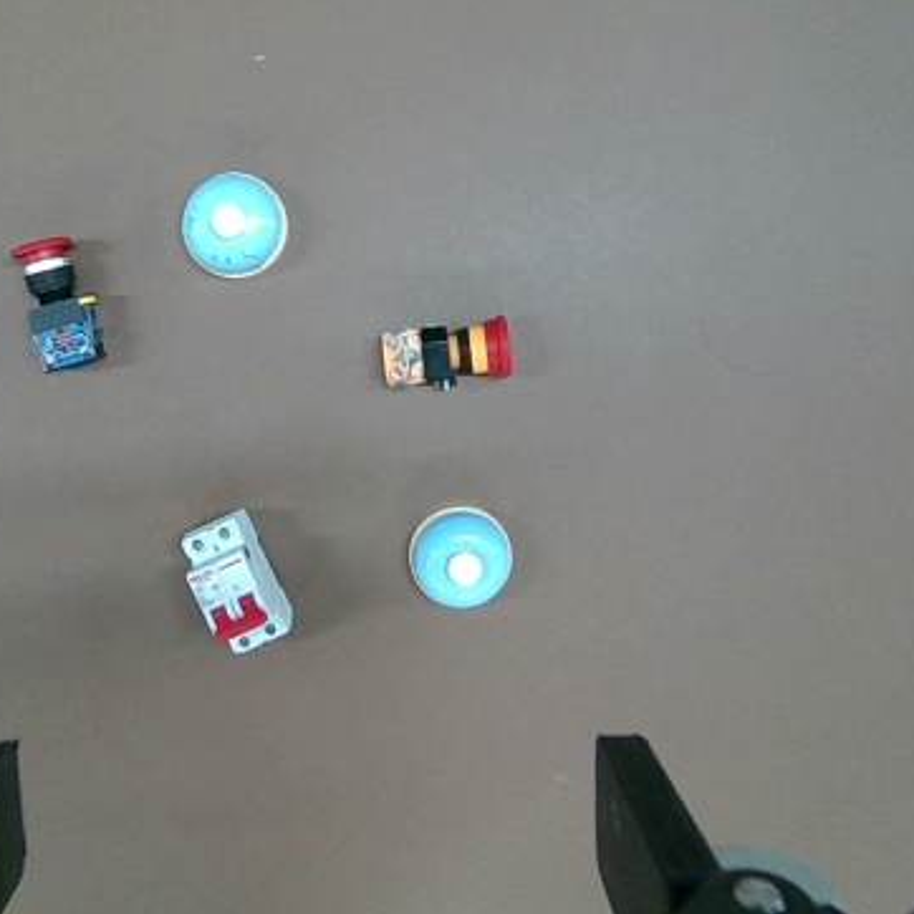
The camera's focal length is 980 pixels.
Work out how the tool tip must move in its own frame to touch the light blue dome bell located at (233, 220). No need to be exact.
Left 66 mm, up 117 mm and forward 427 mm
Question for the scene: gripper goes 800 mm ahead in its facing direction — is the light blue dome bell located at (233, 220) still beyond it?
No
